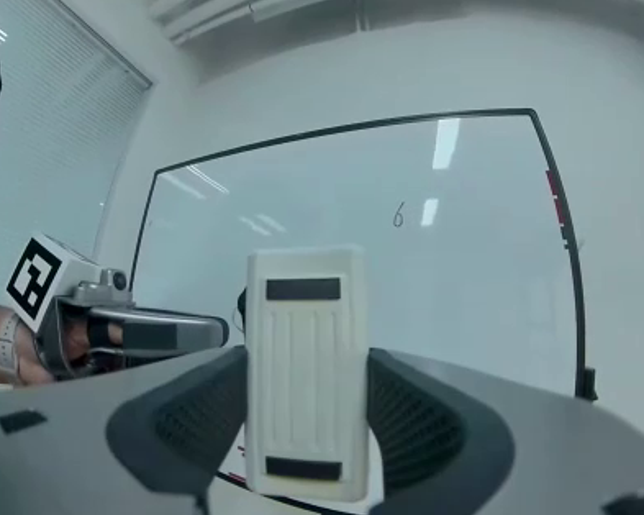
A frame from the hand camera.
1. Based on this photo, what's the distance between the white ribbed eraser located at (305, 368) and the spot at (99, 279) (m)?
0.212 meters
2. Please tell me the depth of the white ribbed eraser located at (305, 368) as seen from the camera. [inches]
4.4 inches
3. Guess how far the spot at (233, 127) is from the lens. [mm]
1169 millimeters
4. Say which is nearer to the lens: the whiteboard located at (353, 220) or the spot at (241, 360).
the spot at (241, 360)
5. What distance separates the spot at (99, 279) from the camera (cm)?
18.1 centimeters
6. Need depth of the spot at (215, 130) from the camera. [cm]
121.1 centimeters
